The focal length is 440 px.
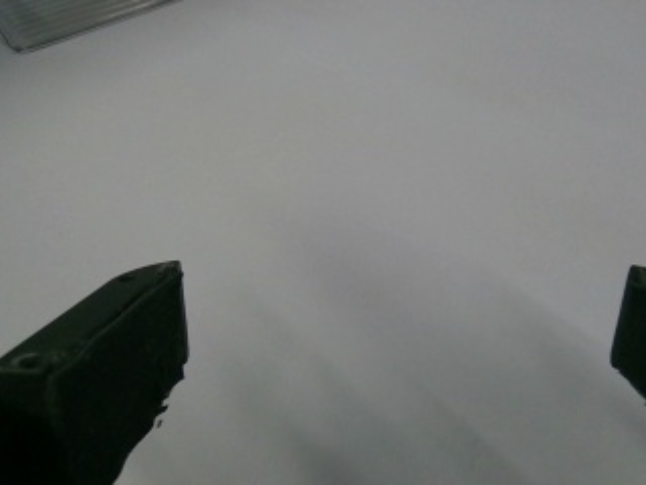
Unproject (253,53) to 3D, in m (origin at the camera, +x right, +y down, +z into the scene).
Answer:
(-0.042, -0.116, 0.272)

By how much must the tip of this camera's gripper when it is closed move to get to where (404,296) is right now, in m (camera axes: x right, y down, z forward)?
(0.012, 0.011, 0.045)

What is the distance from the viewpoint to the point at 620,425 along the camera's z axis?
0.402 ft

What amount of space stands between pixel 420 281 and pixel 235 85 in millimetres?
161

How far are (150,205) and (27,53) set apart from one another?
0.175m

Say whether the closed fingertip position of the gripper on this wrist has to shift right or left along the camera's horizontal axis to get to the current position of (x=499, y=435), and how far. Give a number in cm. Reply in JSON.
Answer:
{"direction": "right", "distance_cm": 3.4}

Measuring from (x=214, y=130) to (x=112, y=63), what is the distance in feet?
0.334

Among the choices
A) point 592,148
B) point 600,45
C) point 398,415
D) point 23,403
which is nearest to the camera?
point 23,403

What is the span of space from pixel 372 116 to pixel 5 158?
179mm

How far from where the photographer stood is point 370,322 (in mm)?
151

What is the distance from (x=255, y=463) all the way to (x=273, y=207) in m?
0.100

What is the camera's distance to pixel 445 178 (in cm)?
19.3

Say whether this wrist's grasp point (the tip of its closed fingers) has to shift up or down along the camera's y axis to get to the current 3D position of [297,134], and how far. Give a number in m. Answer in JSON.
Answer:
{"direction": "up", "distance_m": 0.062}

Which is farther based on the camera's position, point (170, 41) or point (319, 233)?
point (170, 41)

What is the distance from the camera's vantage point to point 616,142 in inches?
7.95

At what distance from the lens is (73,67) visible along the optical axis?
0.890 feet

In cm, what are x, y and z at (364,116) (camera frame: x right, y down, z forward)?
(2.2, -6.5, 22.6)

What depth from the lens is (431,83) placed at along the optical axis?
242 millimetres

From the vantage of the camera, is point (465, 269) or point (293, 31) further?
point (293, 31)

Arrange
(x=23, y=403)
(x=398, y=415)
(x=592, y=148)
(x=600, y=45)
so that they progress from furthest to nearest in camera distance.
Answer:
(x=600, y=45)
(x=592, y=148)
(x=398, y=415)
(x=23, y=403)

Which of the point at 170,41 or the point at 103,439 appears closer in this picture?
the point at 103,439

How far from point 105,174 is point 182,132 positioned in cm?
4.1

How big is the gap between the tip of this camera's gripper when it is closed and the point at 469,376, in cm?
5.1

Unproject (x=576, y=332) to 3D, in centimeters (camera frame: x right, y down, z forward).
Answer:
(8.6, 3.1, 14.2)

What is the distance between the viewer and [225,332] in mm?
152

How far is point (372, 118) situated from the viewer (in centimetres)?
22.4

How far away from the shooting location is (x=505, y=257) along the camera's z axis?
0.537 ft
